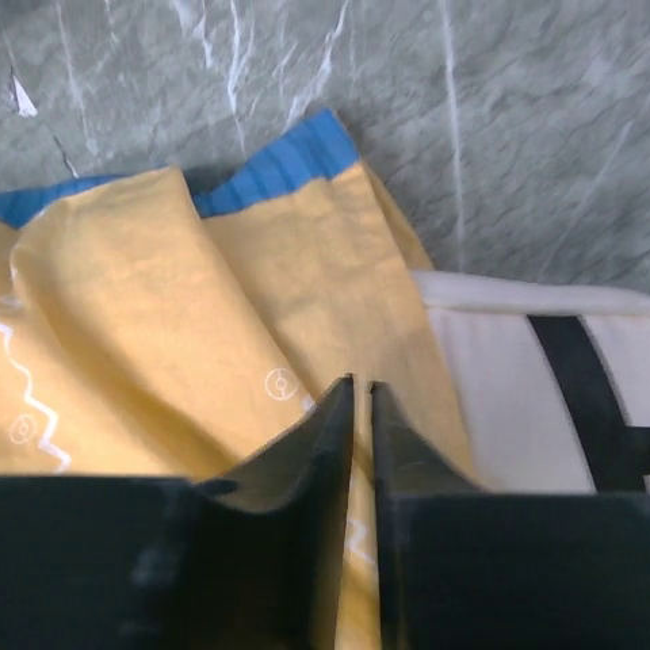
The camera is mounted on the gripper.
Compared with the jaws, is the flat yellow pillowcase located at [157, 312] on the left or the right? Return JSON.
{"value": "left"}
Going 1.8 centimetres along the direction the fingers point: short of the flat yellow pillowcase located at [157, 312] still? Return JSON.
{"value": true}
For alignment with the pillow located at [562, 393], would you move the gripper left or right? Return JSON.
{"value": "right"}
